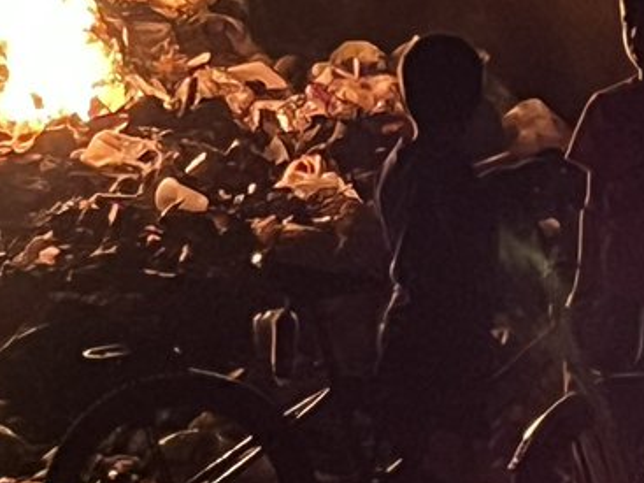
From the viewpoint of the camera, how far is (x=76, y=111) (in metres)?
13.1

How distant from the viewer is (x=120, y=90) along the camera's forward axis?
13.2 m

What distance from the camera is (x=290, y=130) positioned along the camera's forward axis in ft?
42.7

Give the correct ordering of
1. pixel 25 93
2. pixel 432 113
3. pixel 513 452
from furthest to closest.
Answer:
pixel 25 93 > pixel 513 452 > pixel 432 113

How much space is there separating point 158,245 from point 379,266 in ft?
2.73

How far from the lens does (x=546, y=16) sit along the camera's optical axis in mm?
15166

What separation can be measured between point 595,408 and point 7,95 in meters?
5.83

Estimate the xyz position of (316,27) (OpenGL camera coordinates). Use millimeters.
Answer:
(-26, 1049, -14877)

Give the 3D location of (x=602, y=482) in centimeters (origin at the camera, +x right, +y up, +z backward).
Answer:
(71, -61, -772)

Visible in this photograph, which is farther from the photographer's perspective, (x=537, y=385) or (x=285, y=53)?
(x=285, y=53)

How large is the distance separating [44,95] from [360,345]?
285 cm

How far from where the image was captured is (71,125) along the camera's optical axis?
12.7 m

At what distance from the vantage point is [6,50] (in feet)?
43.5

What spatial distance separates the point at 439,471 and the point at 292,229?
156 inches

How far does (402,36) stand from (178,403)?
7644 millimetres

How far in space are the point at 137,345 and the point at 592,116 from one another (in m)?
2.89

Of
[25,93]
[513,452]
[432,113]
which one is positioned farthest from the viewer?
[25,93]

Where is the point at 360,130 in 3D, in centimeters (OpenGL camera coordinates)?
(16, 47, -1287)

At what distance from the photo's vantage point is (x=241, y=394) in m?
7.57

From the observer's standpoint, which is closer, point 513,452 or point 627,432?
point 627,432

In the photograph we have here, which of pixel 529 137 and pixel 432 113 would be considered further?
pixel 529 137

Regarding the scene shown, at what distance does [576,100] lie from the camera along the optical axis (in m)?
15.2

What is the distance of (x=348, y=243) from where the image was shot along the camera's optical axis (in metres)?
11.3
